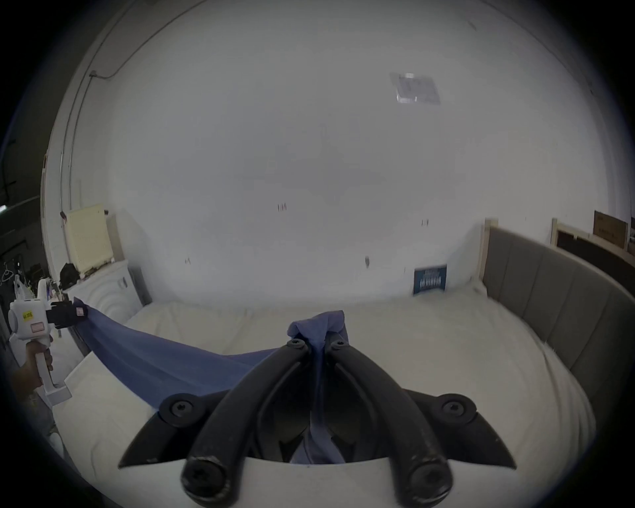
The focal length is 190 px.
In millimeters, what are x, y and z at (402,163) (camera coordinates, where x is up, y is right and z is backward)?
(377, 354, -672)

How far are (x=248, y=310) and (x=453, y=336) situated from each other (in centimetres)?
87.2

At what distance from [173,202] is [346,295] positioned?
1.073 meters

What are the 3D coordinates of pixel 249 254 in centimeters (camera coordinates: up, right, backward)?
(-0.1, -32.5, -86.6)

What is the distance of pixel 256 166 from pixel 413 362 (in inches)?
36.78

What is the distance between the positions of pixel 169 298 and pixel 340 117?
1.516 meters

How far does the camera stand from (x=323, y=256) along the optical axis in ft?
2.713

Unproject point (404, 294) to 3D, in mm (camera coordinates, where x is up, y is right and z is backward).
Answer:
(-191, 411, -814)

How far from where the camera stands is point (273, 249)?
0.843 m

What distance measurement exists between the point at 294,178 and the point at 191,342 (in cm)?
81.3

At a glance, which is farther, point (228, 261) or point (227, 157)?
point (228, 261)

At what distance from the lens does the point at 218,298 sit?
38.23 inches

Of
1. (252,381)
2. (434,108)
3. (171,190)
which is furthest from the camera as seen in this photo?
(171,190)

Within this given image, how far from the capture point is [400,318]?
2.122 ft

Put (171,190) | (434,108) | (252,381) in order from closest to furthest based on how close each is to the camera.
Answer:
(252,381) → (434,108) → (171,190)

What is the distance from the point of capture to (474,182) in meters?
0.638

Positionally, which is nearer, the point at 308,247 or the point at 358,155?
the point at 358,155

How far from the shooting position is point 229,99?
0.646 m

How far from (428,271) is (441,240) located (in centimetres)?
15.9

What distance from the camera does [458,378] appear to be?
1.065 ft

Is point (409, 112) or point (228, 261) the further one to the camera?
point (228, 261)

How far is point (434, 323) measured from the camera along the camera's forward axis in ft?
1.856

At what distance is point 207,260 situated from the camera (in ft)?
2.981
